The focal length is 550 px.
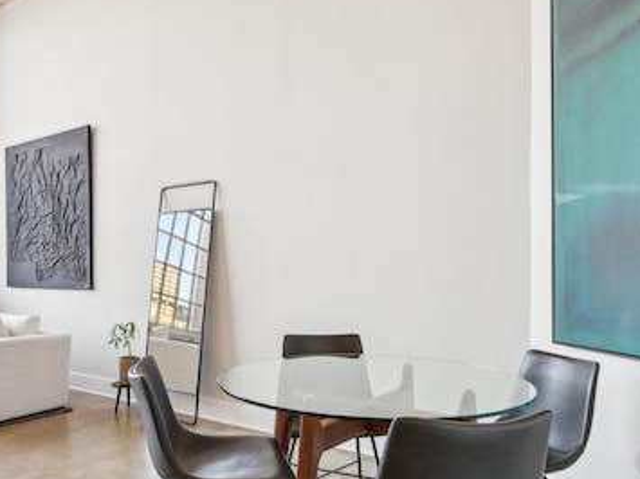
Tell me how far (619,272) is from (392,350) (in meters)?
1.37

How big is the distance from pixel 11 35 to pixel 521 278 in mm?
6024

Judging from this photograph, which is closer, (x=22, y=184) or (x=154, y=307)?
(x=154, y=307)

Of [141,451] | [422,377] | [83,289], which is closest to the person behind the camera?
[422,377]

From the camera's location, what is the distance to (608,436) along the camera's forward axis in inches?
94.7

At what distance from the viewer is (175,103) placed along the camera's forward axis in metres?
4.55

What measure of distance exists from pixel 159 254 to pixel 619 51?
3435 millimetres

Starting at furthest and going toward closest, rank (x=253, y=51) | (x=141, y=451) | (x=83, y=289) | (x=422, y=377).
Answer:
(x=83, y=289) > (x=253, y=51) > (x=141, y=451) > (x=422, y=377)

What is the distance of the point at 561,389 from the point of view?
2.31 metres

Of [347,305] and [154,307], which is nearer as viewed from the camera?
[347,305]

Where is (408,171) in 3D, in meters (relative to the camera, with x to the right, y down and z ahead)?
(0.51, -0.39, 3.35)

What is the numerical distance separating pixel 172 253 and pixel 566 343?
299cm

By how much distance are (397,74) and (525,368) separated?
188 centimetres

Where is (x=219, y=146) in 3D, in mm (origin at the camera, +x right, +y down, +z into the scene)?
(-796, -714, 4264)

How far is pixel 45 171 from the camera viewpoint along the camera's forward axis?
554 cm

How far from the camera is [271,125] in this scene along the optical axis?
3.98m

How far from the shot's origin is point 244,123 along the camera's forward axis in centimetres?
412

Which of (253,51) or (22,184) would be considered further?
(22,184)

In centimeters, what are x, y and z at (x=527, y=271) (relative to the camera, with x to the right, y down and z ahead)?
(106, 17, 293)

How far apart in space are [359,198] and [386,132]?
0.44 m

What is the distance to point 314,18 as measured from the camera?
3840 mm

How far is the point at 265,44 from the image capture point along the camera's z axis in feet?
13.3

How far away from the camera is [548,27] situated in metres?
2.83
